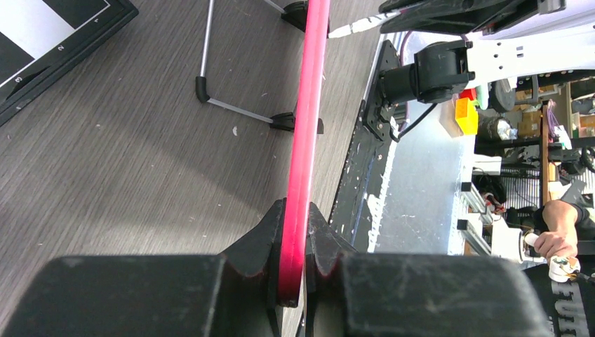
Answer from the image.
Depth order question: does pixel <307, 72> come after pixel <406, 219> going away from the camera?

No

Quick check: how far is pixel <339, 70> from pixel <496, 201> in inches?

148.6

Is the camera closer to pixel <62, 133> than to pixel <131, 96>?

Yes

